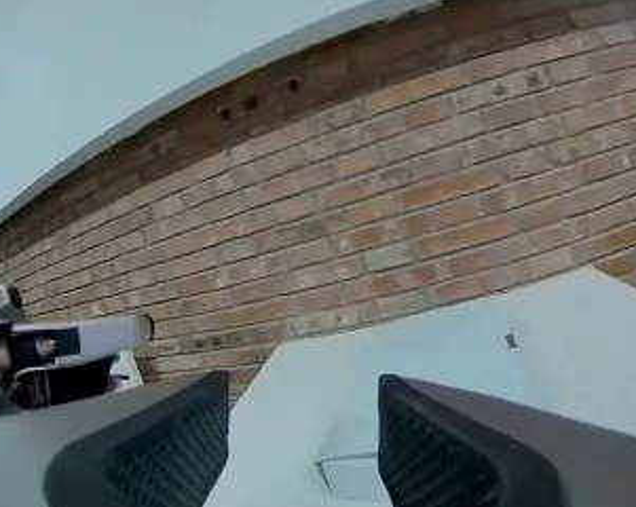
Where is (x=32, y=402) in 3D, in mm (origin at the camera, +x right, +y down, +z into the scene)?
(-206, 114, 175)

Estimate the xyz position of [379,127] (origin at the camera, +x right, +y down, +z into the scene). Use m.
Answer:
(0.140, -0.282, 0.679)

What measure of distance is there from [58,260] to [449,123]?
1368mm

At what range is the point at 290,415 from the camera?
53.1cm

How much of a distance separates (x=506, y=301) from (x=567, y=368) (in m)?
0.29

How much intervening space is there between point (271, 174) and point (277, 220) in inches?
4.55

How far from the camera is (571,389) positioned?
13.55 inches

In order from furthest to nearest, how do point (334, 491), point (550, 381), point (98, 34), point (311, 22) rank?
point (98, 34) > point (311, 22) > point (550, 381) > point (334, 491)

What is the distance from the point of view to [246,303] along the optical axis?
0.84 metres

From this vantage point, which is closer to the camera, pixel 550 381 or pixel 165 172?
pixel 550 381

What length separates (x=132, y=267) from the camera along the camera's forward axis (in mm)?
917

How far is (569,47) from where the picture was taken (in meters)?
0.54

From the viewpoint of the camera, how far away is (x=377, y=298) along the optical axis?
2.493ft

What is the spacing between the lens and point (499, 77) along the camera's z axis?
0.60m

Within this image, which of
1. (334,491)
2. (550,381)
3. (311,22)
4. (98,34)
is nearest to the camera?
(334,491)

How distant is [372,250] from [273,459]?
1.568 ft

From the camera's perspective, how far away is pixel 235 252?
0.82 meters

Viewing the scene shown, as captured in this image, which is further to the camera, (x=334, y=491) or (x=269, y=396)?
(x=269, y=396)

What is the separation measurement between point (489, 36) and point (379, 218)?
0.49 metres

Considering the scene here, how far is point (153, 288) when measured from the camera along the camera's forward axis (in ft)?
2.99

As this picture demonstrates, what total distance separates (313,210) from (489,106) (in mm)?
466

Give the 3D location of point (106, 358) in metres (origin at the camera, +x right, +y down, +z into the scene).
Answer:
(-0.159, 0.082, 0.211)
